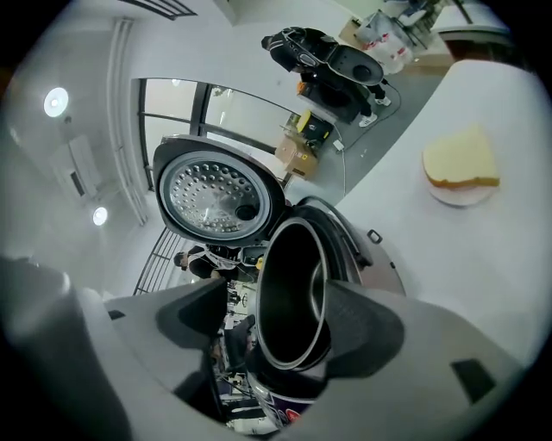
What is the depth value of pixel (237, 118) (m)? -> 2.28 m.
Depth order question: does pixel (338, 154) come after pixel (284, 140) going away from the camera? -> Nope.
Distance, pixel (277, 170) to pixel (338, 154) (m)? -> 1.82 m.
